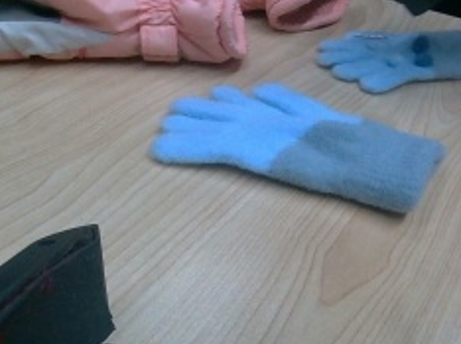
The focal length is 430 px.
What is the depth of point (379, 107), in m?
0.260
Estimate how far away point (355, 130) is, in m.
0.208
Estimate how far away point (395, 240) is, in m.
0.178
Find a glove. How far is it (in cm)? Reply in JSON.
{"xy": [272, 134], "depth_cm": 20.6}
